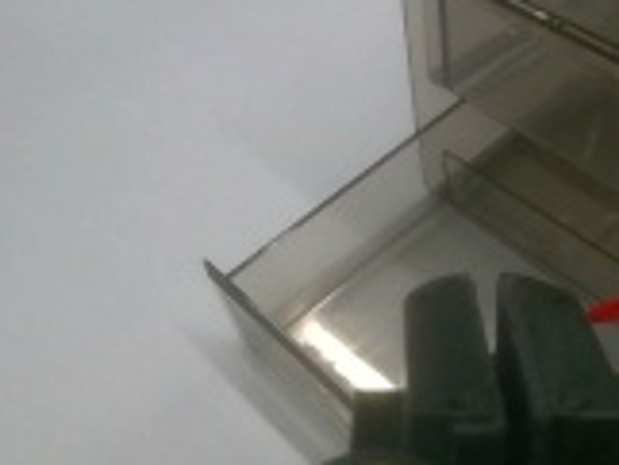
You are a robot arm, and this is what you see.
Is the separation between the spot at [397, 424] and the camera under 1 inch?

no

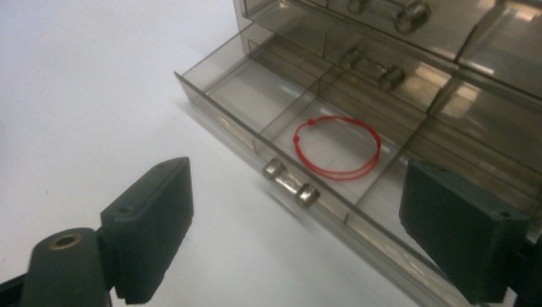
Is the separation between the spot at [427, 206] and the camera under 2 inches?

no

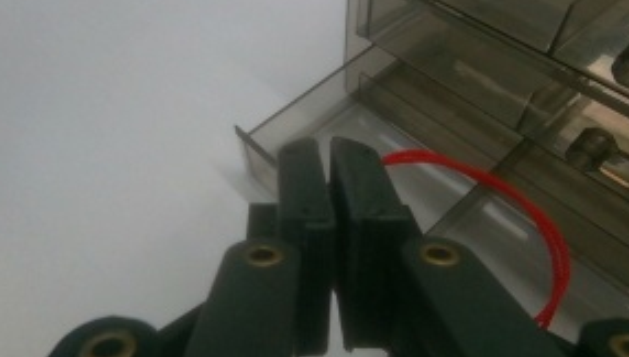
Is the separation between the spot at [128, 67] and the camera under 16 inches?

yes

